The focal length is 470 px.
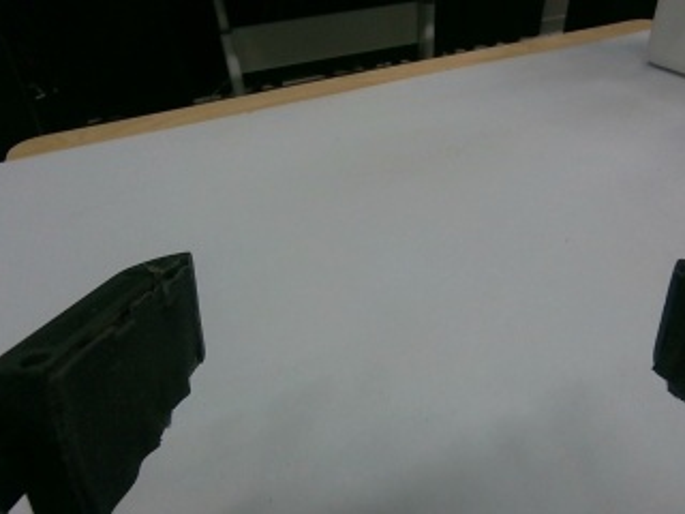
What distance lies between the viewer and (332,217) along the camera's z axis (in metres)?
0.27

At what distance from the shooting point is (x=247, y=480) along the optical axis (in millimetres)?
158

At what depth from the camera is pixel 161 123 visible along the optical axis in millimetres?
450

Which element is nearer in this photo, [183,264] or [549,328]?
[183,264]

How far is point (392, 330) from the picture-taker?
0.20 meters

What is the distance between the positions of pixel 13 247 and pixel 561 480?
297 millimetres

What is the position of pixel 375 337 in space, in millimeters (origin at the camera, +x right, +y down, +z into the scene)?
(15, 35, 200)

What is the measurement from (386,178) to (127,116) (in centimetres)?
174.3

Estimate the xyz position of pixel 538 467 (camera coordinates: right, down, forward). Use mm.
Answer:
(65, 71, 149)

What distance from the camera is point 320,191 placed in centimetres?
29.6

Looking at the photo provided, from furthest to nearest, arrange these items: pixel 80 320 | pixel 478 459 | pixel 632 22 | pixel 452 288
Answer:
pixel 632 22, pixel 452 288, pixel 478 459, pixel 80 320

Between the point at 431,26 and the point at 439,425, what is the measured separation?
1854 mm

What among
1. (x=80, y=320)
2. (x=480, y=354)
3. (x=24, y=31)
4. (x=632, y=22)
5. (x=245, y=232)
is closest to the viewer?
(x=80, y=320)

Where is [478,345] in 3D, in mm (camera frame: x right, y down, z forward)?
(57, 37, 191)

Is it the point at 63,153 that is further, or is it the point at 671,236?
the point at 63,153

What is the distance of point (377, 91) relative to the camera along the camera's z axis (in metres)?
0.42

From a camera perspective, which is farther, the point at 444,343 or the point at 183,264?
the point at 444,343

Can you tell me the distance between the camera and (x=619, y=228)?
0.24 meters

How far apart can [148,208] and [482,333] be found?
21.5 cm

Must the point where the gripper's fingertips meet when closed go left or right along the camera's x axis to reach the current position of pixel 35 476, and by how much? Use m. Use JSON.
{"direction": "left", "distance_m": 0.059}

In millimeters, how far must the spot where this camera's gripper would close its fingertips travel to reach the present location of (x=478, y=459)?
78

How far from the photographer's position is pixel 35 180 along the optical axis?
33.7 centimetres

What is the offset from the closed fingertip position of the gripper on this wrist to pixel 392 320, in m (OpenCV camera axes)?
(0.003, 0.020, 0.094)

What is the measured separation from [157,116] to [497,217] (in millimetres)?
355

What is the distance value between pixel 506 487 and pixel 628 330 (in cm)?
9.1

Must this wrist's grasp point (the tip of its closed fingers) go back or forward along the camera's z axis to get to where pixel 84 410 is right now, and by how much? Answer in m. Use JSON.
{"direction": "back", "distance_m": 0.049}

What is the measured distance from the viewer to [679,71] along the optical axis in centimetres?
39.7
